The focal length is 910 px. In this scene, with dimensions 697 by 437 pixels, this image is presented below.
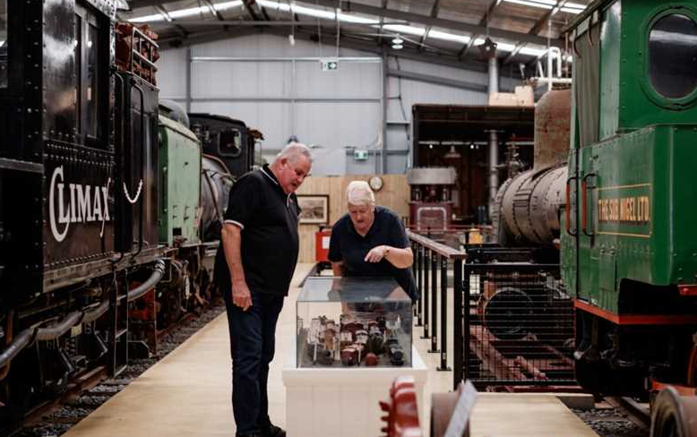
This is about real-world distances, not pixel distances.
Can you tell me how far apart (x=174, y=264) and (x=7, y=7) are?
620 centimetres

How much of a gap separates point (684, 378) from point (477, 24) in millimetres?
20962

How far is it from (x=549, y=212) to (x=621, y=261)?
520 centimetres

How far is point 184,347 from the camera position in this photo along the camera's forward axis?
10598 mm

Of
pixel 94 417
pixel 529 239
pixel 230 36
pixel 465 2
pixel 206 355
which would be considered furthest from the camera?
pixel 230 36

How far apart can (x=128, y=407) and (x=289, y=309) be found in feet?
25.2

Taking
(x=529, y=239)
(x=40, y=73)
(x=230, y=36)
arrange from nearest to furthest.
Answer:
(x=40, y=73), (x=529, y=239), (x=230, y=36)

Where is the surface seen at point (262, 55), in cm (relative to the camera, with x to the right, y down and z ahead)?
(-310, -586, 3272)

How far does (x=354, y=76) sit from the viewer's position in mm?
32692

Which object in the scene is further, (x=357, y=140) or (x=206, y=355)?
(x=357, y=140)

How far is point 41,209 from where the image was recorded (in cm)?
528

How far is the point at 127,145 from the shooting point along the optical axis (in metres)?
7.67

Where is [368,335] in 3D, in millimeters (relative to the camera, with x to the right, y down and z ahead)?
(108, 623, 4866)

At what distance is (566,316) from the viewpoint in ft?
32.1

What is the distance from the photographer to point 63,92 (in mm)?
5779

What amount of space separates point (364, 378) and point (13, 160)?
2196mm

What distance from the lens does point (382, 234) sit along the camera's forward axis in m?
5.95

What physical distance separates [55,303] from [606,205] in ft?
12.7

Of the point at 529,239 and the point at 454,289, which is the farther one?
the point at 529,239

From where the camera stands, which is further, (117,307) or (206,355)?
(206,355)

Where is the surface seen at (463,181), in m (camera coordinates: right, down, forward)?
(4.14, -1.34, 32.82)

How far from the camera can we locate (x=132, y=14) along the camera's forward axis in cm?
2678

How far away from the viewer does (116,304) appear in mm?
7438
